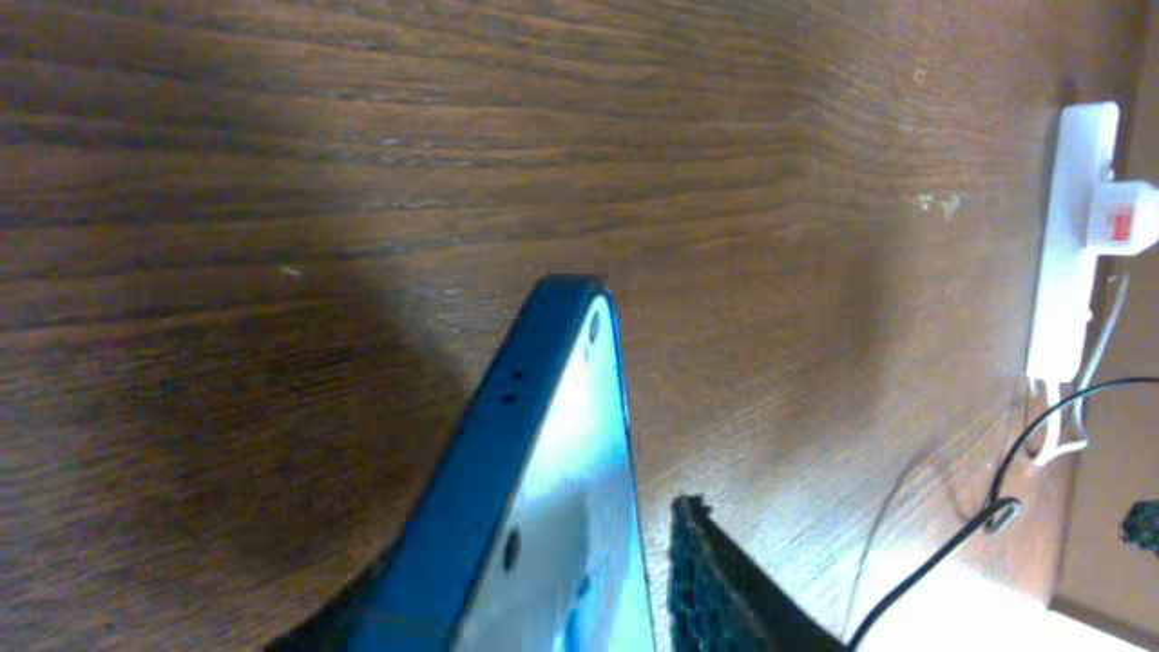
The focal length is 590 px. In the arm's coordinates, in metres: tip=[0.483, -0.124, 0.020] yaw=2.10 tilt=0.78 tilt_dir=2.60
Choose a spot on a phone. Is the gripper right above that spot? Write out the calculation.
Phone: at (542, 489)
Spot straight below the gripper: (574, 535)
Offset right in the picture ≈ -0.019 m
Offset up in the picture ≈ 0.017 m
Picture right, in the arm's axes = (cos(yaw), sin(yaw)) = (cos(2.10), sin(2.10)) = (-0.505, 0.863)
Picture up, in the arm's axes = (-sin(yaw), cos(yaw)) = (-0.863, -0.505)
Move = offset right × picture right + offset up × picture up = -0.019 × (-0.505, 0.863) + 0.017 × (-0.863, -0.505) = (-0.005, -0.025) m
Goal = tip + move = (0.483, -0.124) + (-0.005, -0.025) = (0.478, -0.149) m
Length of the move = √((-0.005)² + (-0.025)²) = 0.025 m
Lined up (within 0.02 m)? 0.025 ≥ 0.02, so no
